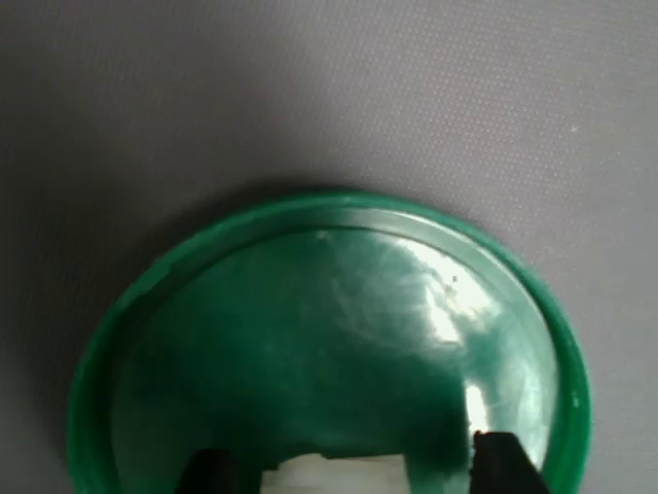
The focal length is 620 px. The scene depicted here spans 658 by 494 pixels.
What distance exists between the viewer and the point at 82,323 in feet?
0.375

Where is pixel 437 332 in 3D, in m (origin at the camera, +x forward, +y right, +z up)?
(0.115, 0.020, -0.015)

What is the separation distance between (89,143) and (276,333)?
0.045 metres

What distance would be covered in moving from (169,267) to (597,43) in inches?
3.16

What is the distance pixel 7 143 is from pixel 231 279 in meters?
0.043

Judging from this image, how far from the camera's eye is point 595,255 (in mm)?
114

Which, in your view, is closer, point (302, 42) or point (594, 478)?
point (302, 42)

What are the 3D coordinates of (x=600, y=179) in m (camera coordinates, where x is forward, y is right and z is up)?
(0.110, 0.047, 0.012)

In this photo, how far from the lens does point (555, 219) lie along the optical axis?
11.1cm

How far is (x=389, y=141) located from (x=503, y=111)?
0.020 meters

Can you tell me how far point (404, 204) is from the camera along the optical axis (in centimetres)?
10.8

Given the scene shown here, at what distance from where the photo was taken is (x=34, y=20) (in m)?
0.100

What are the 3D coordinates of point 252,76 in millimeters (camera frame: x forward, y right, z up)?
(103, -13, 28)

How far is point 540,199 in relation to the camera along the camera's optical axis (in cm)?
11.0

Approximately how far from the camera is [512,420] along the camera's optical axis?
0.120 metres

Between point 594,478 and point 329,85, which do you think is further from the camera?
point 594,478

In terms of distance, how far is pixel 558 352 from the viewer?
0.120 meters

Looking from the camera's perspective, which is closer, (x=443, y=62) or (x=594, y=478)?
(x=443, y=62)

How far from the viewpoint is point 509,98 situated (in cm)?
10.5

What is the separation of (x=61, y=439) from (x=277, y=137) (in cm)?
7.1

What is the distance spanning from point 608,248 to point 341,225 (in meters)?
0.048
